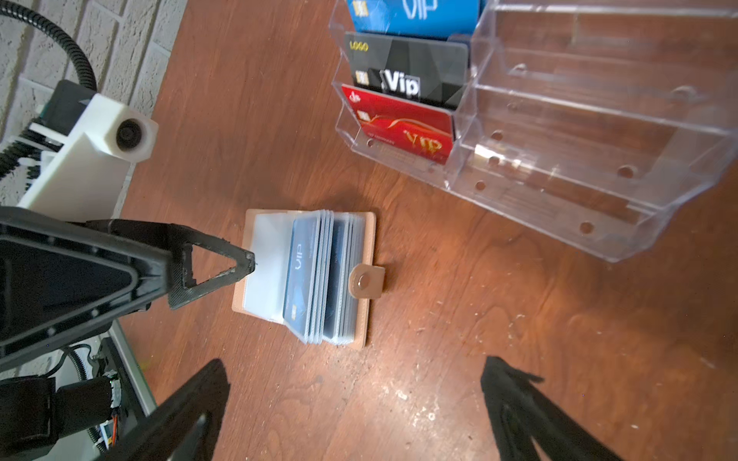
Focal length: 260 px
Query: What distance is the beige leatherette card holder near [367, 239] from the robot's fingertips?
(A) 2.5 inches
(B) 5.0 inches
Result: (B)
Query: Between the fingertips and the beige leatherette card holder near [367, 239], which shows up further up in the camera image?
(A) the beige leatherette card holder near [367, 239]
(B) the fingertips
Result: (A)
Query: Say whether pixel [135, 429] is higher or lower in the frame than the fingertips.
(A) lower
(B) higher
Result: (A)
